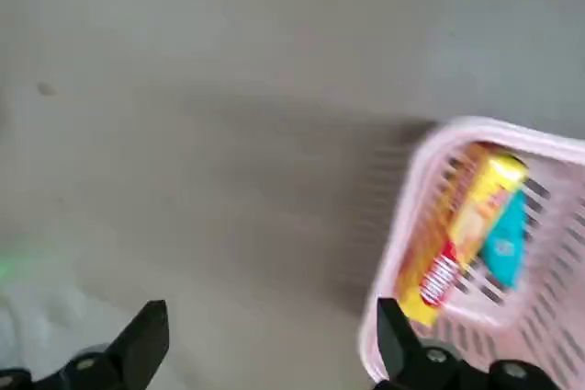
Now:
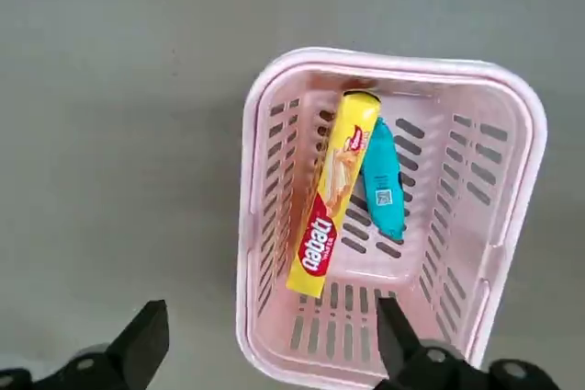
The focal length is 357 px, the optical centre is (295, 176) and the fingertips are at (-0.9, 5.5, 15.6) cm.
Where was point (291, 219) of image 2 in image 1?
[415, 251]
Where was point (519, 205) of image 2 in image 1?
out of view
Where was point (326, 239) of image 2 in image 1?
[449, 277]
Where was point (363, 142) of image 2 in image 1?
[503, 200]
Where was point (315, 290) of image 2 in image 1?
[425, 319]
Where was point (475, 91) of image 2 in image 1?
out of view
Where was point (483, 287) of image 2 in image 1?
out of view
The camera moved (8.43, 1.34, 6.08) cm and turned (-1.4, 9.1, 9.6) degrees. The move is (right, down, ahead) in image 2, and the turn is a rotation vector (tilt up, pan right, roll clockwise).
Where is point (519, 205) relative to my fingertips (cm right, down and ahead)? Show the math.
In image 1: out of view, so can't triangulate
Estimated depth ≈ 23.8 cm
Right of the camera ≈ 15.1 cm
Down from the camera ≈ 2.0 cm
From the fingertips = (right, down, depth) - fingertips = (15.1, 2.0, 23.8) - (-0.9, 5.5, 15.6) = (16.0, -3.5, 8.2) cm
Would the fingertips close on that exact spot? no
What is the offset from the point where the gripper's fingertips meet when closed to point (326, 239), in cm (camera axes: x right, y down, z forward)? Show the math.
In image 1: (449, 277)
Lens distortion: small
Without the rotation = (449, 277) rotated by (1.4, -9.1, -9.6) degrees = (398, 242)
Parallax in x = 398 - 326 = 72 px
Pixels from centre = 398 - 295 = 103 px
Depth = (focal length × move right - pixels from centre × move ahead) / parallax = (357 × 8.43 - 103 × 6.08) / 72 = (3009.51 - 626.24) / 72 = 2383.27 / 72 = 33.1 cm
Right of the camera = (x - centre x) × depth / focal length = (326 - 295) × 33.1 / 357 = 2.9 cm
Down from the camera = (y - centre y) × depth / focal length = (239 - 176) × 33.1 / 357 = 5.8 cm
From the fingertips = (right, down, depth) - fingertips = (2.9, 5.8, 33.1) - (-0.9, 5.5, 15.6) = (3.8, 0.3, 17.5) cm
Would the fingertips close on that exact spot? no
